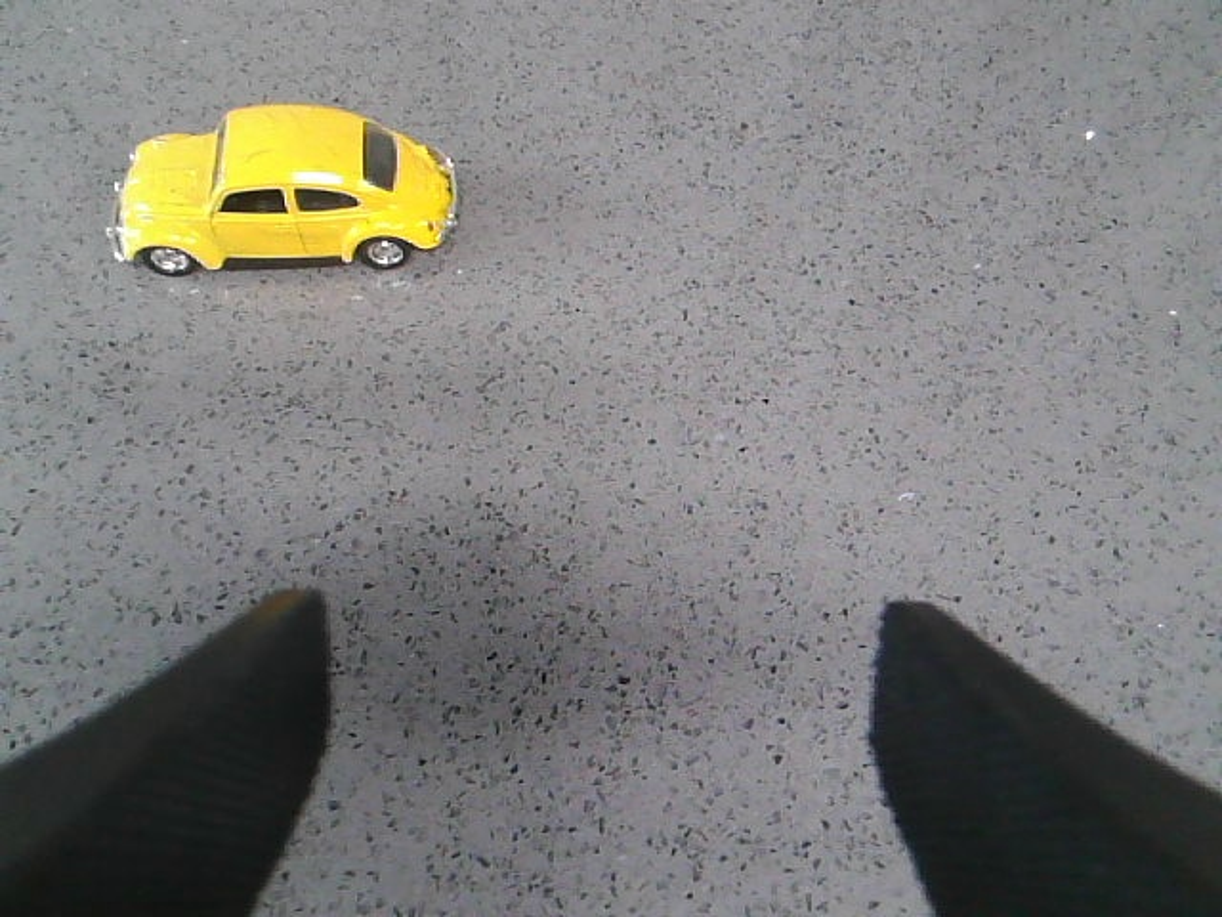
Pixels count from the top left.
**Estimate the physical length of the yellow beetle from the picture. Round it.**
Maybe 11 centimeters.

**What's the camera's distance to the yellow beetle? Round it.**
Depth: 29 centimeters.

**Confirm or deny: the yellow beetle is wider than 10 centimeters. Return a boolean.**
false

